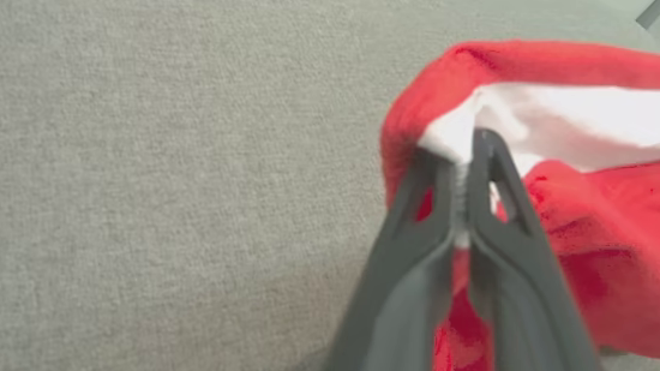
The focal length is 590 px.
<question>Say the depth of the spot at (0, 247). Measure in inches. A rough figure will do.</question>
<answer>10</answer>
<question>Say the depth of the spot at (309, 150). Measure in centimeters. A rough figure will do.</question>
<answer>32</answer>
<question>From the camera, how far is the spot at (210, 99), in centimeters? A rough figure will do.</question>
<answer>31</answer>
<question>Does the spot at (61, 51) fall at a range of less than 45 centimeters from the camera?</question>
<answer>yes</answer>
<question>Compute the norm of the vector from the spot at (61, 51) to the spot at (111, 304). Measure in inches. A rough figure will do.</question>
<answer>5</answer>
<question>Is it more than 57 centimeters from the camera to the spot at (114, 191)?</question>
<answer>no</answer>
